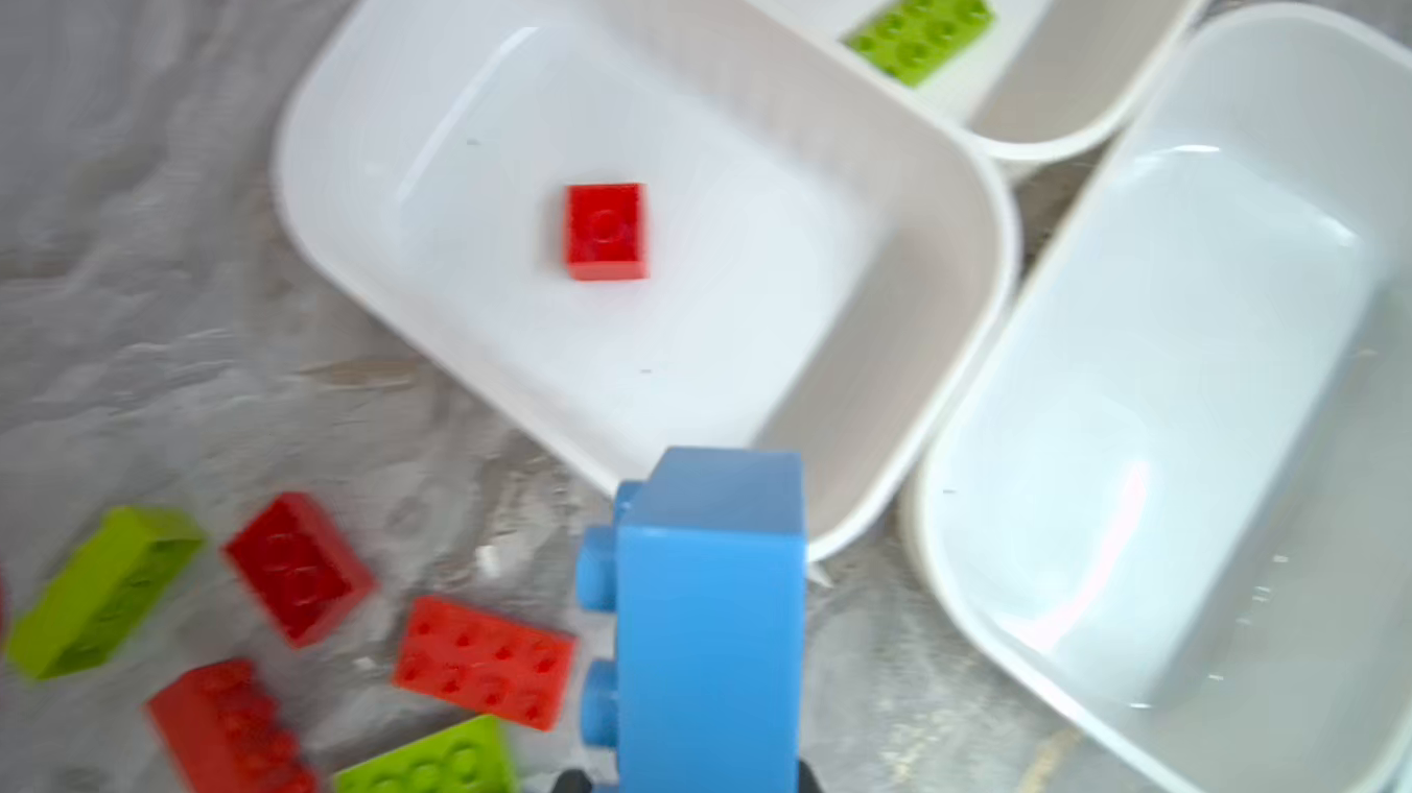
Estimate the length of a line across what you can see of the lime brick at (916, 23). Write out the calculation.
Real span ≈ 3.3 cm
Edge pixels: (898, 0), (946, 61)
Apparent span = sqrt((946 - 898)^2 + (61 - 0)^2) = 78 px
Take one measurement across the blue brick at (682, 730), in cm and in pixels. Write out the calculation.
Real span ≈ 1.9 cm
Edge pixels: (615, 730), (797, 730)
Apparent span = 797 - 615 = 182 px
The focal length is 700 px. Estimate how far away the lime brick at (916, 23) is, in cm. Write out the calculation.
Depth = focal length * real span / apparent span = 700 * 3.3 / 78 = 29.6 cm
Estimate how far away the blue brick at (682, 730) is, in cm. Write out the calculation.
Depth = focal length * real span / apparent span = 700 * 1.9 / 182 = 7.3 cm
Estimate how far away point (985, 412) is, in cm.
29.1
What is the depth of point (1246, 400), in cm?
28.9
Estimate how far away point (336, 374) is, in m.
0.304
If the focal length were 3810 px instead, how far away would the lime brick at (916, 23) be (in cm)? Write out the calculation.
Depth = focal length * real span / apparent span = 3810 * 3.3 / 78 = 161.2 cm
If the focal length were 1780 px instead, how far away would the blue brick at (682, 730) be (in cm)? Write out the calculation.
Depth = focal length * real span / apparent span = 1780 * 1.9 / 182 = 18.6 cm
